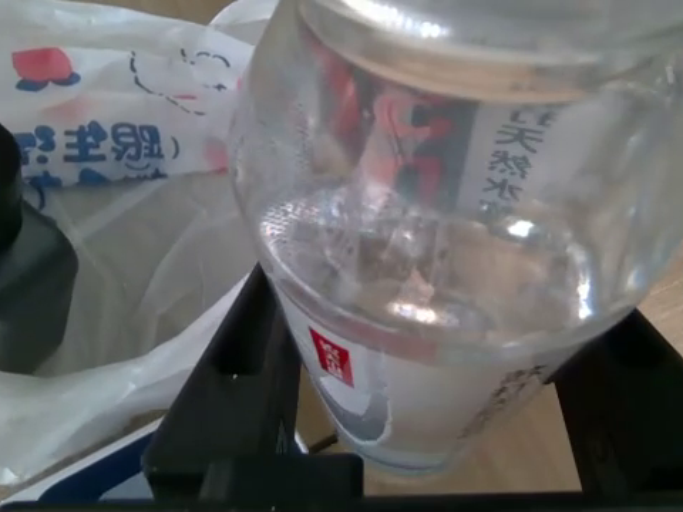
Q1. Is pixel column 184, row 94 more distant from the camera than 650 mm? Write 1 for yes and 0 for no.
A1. 0

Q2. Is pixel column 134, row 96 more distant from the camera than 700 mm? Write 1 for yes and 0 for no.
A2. 0

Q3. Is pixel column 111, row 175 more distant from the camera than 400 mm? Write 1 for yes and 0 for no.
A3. 0

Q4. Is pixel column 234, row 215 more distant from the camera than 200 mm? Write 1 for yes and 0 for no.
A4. 1

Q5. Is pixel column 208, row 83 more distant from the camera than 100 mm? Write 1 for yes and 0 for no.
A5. 1

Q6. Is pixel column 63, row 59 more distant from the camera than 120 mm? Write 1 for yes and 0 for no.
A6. 1

